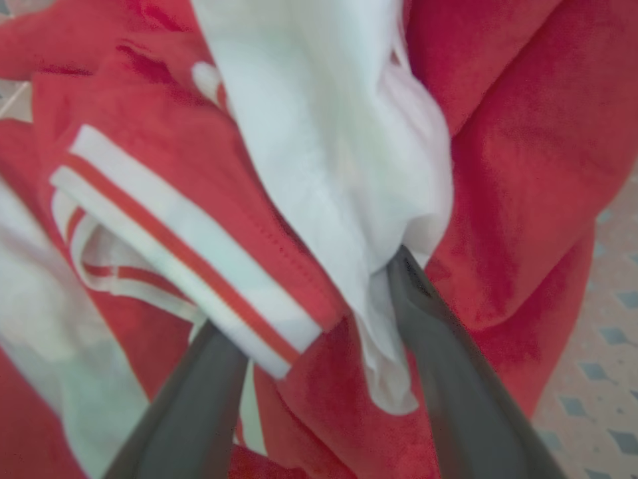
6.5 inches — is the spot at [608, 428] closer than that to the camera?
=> Yes.
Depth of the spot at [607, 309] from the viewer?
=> Approx. 87 millimetres.
